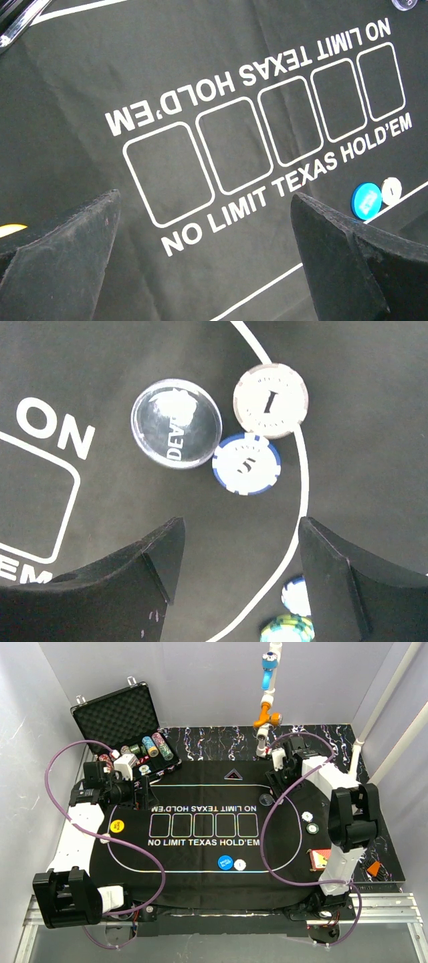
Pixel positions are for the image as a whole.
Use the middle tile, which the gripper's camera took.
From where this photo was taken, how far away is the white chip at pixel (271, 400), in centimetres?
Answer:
roughly 15.7 cm
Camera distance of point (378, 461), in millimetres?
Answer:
roughly 168 mm
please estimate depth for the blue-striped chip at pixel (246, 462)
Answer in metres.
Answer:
roughly 0.176 m
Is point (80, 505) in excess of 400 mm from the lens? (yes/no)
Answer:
no
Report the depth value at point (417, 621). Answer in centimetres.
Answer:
roughly 4.9 cm
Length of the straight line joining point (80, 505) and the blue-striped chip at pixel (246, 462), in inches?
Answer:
roughly 4.6 in
